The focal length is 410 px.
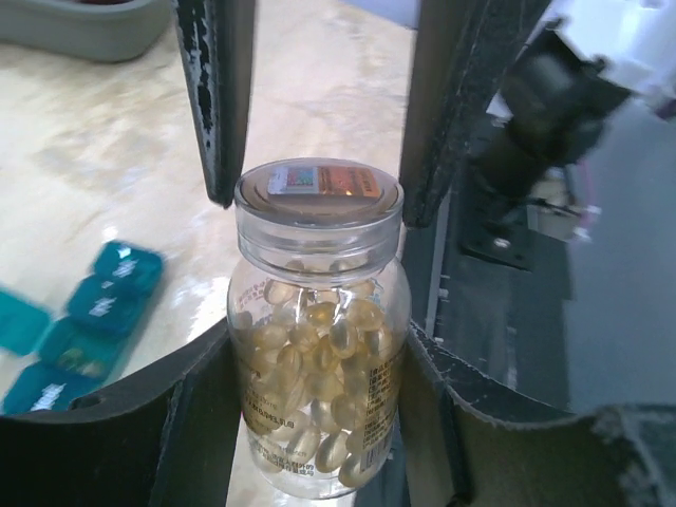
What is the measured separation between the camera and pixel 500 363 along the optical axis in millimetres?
317

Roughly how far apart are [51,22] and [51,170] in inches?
4.99

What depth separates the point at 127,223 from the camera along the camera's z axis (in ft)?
0.994

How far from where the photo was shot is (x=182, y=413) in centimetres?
8.3

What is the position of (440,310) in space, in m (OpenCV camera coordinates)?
(0.078, 0.043, 0.333)

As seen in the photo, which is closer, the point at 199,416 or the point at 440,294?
the point at 199,416

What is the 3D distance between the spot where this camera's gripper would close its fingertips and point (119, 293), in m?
0.168

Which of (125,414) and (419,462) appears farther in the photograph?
(419,462)

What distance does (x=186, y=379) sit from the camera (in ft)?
0.286

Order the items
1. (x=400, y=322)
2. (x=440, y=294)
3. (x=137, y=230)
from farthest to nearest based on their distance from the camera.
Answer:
(x=440, y=294), (x=137, y=230), (x=400, y=322)

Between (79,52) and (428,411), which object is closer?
(428,411)

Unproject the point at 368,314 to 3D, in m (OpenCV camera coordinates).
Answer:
(0.006, 0.014, 0.100)

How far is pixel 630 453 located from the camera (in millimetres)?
33

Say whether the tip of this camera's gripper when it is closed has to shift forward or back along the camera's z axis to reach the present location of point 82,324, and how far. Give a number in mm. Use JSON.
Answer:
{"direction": "forward", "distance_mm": 93}

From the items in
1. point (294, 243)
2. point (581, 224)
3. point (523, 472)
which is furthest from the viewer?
point (581, 224)

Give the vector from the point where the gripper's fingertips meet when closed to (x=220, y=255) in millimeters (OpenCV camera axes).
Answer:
(-86, -26, 162)

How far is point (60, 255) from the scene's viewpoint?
0.279 m

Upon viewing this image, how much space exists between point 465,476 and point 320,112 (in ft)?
1.313

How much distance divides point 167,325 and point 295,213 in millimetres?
224

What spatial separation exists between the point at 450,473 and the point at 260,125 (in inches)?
14.50

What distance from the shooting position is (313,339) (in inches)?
3.83

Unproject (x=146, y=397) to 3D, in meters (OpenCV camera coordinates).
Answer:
(-0.037, 0.026, 0.076)

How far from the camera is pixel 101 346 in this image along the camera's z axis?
9.63 inches

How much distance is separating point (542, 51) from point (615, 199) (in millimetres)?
236

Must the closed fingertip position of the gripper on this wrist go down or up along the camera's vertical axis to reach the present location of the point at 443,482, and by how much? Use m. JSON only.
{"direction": "down", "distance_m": 0.018}

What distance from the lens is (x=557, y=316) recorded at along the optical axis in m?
0.353

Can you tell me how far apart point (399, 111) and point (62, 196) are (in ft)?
1.078
